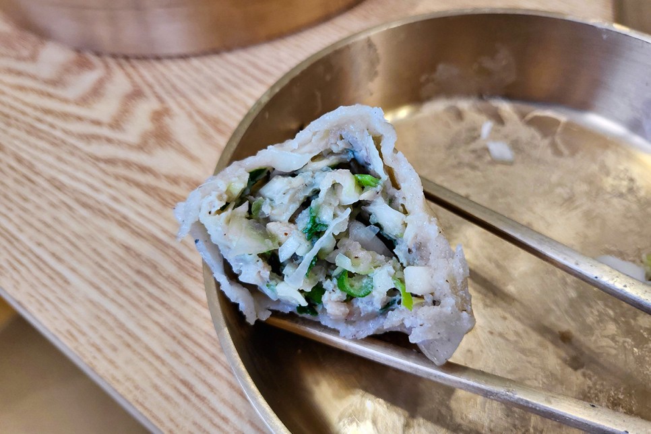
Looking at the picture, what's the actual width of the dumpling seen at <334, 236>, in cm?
About 5.2 centimeters.
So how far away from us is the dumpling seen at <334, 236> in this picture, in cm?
About 11.8 centimeters.
